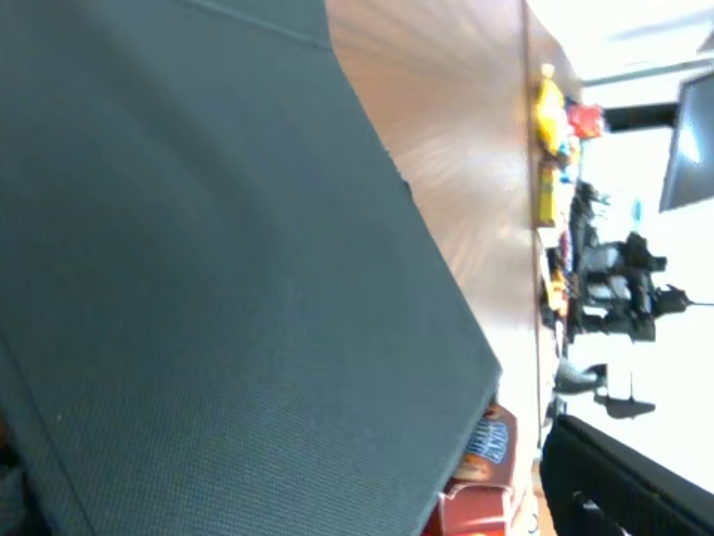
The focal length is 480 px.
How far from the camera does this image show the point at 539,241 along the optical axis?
0.928m

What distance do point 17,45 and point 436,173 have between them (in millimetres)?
362

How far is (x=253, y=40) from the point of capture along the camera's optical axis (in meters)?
0.196

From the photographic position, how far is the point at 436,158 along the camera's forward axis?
1.439ft

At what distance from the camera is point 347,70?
0.288 metres

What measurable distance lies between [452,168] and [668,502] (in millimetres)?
437

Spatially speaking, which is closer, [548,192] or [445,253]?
[445,253]

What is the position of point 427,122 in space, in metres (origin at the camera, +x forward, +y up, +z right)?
(0.419, 0.124, 0.059)

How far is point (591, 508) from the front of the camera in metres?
0.083

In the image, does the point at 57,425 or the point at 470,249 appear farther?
the point at 470,249

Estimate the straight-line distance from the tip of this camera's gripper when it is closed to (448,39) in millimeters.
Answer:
468

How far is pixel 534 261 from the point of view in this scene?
0.901 m

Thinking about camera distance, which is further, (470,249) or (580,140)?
(580,140)

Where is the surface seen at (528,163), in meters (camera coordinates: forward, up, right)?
(0.871, 0.184, 0.298)

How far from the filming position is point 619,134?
1.429 meters

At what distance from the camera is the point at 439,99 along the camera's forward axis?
0.450m

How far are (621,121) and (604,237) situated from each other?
1.059ft

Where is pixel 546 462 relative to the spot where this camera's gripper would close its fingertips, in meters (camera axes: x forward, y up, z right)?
(0.002, -0.004, 0.046)

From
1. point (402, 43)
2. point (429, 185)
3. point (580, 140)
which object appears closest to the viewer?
point (402, 43)

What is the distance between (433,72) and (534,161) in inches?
21.18

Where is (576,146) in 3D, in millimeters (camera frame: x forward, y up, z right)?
(1044, 253, 455)

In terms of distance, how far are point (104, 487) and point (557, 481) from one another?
0.280ft

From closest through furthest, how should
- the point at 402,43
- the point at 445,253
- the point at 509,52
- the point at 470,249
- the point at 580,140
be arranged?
the point at 402,43 < the point at 445,253 < the point at 470,249 < the point at 509,52 < the point at 580,140

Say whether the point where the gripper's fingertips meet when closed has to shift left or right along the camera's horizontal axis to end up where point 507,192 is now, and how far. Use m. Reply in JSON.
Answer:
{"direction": "right", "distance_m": 0.223}

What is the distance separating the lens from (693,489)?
0.222ft

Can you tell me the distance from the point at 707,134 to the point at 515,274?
3.055 feet
